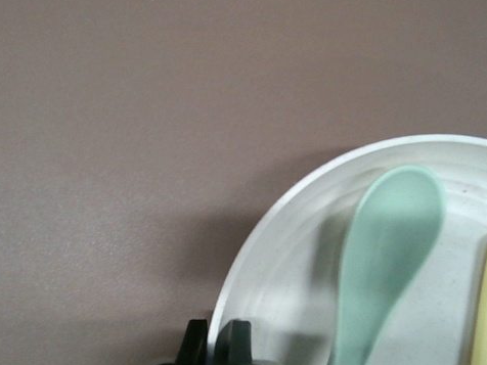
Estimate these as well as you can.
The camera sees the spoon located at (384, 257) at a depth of 174 mm.
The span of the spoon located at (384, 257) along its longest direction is 87 mm.
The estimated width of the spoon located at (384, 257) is 33 mm.
